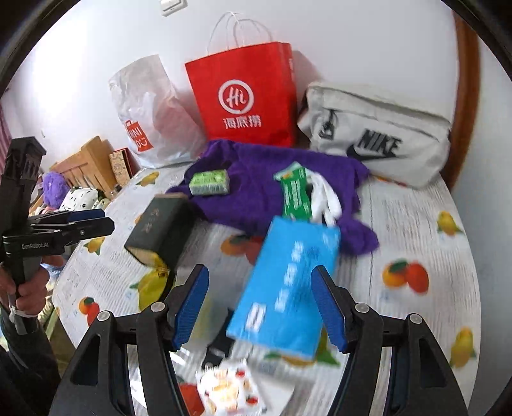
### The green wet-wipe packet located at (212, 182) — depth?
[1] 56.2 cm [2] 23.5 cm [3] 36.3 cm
[3]

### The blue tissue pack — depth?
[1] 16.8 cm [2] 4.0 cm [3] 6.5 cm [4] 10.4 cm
[1]

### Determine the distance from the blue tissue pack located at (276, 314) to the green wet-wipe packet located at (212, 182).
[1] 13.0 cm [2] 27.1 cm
[2]

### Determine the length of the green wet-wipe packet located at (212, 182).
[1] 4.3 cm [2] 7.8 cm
[2]

